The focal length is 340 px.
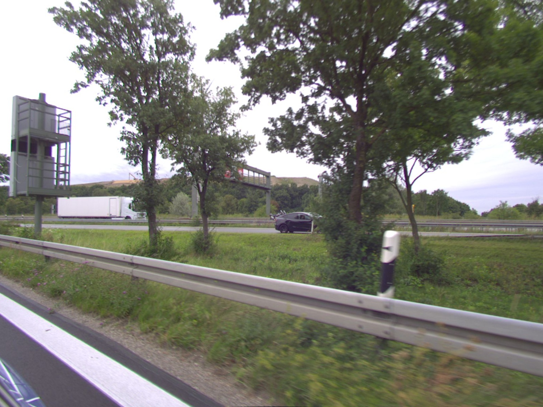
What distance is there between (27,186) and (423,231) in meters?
27.2

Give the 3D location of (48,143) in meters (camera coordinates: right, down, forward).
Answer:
(-8.69, -2.29, 13.25)

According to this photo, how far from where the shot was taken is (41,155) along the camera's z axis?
1276 centimetres

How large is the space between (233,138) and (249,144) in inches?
52.0

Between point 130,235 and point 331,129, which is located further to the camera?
point 130,235

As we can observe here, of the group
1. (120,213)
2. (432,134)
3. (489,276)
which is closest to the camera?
(432,134)

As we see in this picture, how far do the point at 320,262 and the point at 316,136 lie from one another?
1225cm

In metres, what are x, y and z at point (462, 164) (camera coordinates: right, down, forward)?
(4.56, -0.90, 8.05)

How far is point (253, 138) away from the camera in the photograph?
20033 millimetres

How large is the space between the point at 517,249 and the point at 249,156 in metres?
14.8

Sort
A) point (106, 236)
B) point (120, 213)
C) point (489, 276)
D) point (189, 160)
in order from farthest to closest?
point (120, 213) > point (106, 236) > point (189, 160) > point (489, 276)

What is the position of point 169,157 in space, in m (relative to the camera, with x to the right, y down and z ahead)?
(-5.44, -2.38, 18.13)

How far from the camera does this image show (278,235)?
23.1m

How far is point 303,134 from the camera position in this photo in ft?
23.7

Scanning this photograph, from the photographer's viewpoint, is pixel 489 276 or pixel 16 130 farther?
pixel 489 276

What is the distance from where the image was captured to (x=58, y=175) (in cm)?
1315

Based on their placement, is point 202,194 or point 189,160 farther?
point 202,194

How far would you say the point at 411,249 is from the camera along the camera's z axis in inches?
729

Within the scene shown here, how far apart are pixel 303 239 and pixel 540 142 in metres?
12.8

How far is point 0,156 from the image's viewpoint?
3188 centimetres

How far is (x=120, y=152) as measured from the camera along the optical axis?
1092 centimetres

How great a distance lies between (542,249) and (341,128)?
53.7 ft

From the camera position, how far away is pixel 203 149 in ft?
54.8
